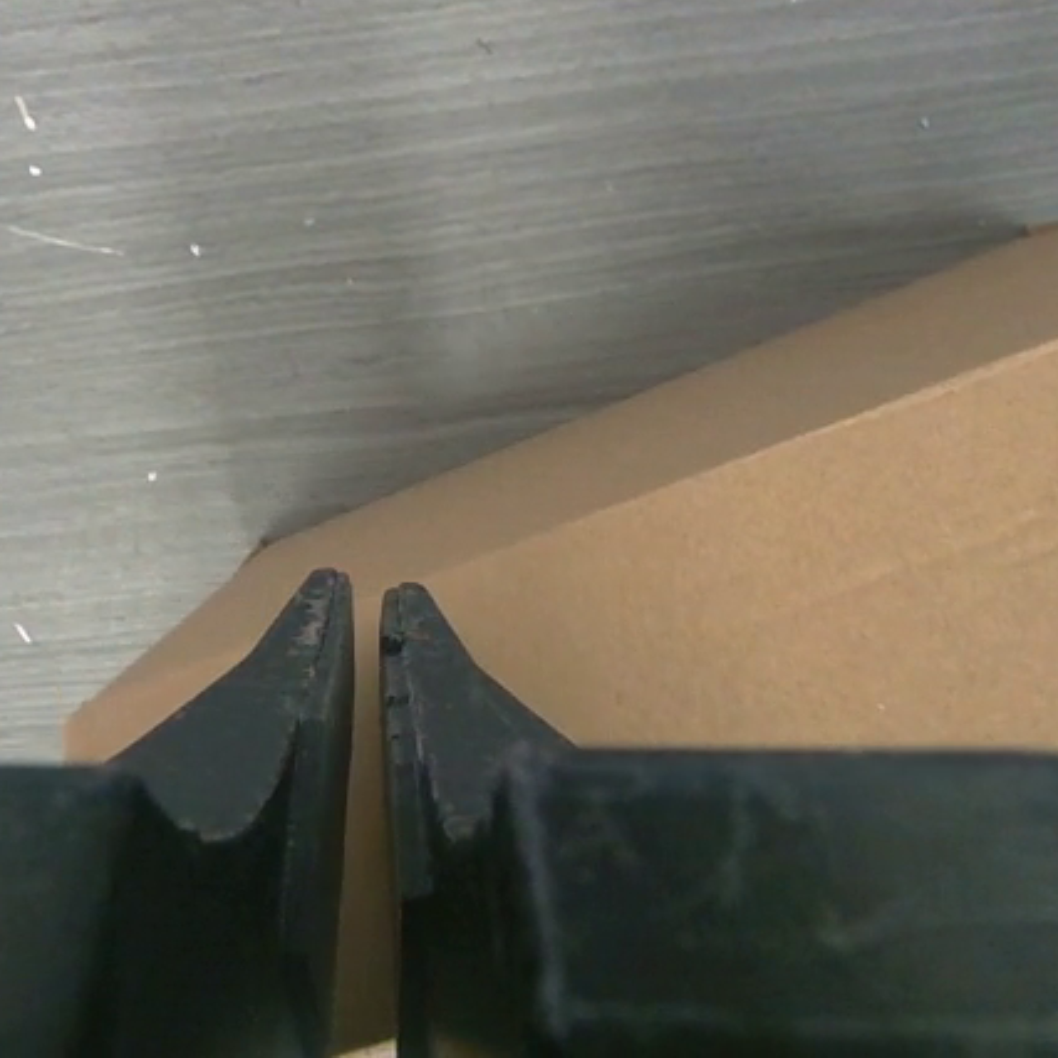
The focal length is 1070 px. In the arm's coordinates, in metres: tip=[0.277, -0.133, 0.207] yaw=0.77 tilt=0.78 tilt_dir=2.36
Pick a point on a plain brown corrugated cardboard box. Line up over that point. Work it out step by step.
Plain brown corrugated cardboard box: pixel (1024, 514)
Going straight down, the gripper lands at: (379, 470)
Gap right in the image ≈ 0.092 m
Gap up in the image ≈ 0.011 m (measured in the arm's xy plane; from this camera angle, the point appears below the landing spot)
Image right, in the arm's axes = (cos(yaw), sin(yaw)) = (cos(0.77), sin(0.77)) = (0.718, 0.696)
Image up, in the arm's axes = (-sin(yaw), cos(yaw)) = (-0.696, 0.718)
Move = gap right * image right + gap up * image up = 0.092 * (0.718, 0.696) + 0.011 * (-0.696, 0.718) = (0.058, 0.072) m
New position = tip + move = (0.277, -0.133) + (0.058, 0.072) = (0.335, -0.061) m
Length of the move = sqrt(0.058^2 + 0.072^2) = 0.092 m
Lined up before the move (within 0.02 m)? 0.092 >= 0.02, so no
